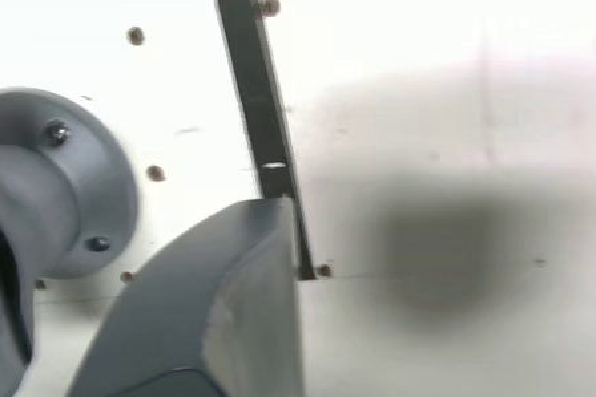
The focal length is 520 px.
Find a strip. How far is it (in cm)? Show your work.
Position in the image: (262, 120)
Edge pixels: (248, 139), (286, 131)
Span in pixels = √((286 - 248)² + (139 - 131)²) = 39 px
Physical span ≈ 1.9 cm
Depth = focal length · physical span / span in pixels = 520 · 1.9 / 39 = 25.3 cm
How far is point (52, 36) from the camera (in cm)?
24.3
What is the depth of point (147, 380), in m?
0.074
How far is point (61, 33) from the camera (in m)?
0.242
